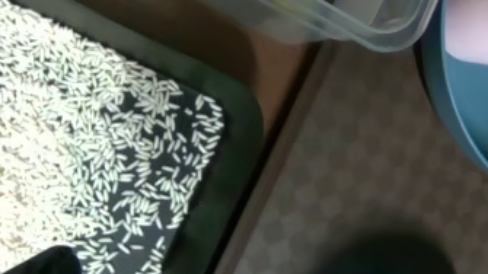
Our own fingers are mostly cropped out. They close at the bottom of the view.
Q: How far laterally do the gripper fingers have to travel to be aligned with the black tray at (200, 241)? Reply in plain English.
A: I'd say 0.05m left.
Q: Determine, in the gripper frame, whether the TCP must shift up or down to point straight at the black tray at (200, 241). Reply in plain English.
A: You'd move down.
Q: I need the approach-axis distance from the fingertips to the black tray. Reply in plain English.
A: The black tray: 0.12m.
